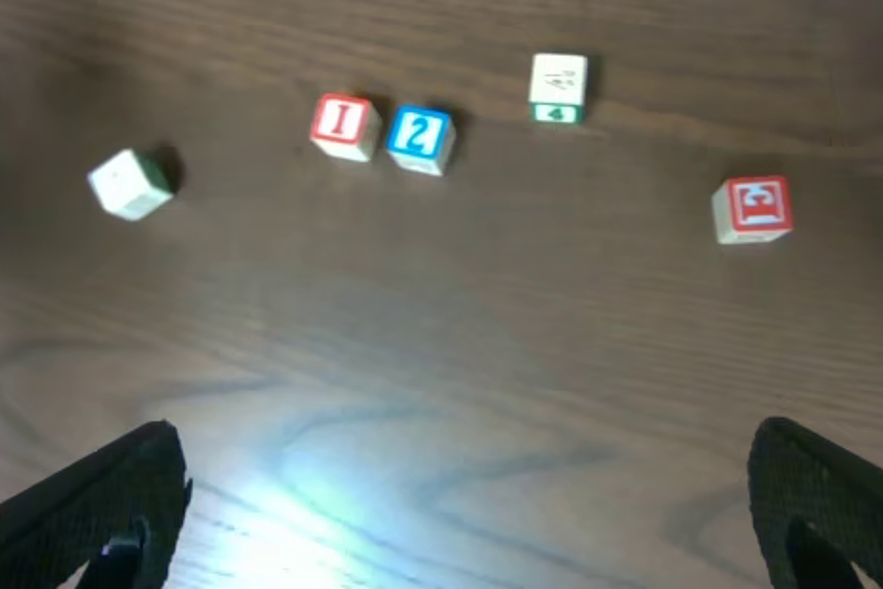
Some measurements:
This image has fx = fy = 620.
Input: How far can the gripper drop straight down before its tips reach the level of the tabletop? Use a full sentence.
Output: To bring its tips level with the tabletop, the hand must descend 26.2 cm.
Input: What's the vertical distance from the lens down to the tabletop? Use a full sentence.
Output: The camera is 36.1 cm above the tabletop.
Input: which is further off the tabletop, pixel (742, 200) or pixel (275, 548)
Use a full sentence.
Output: The one that's higher is pixel (742, 200).
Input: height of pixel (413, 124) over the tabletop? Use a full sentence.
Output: Pixel (413, 124) is 3.1 cm above the tabletop.
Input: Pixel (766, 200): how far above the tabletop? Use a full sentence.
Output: Measured up from the tabletop, pixel (766, 200) is at 3.0 cm.
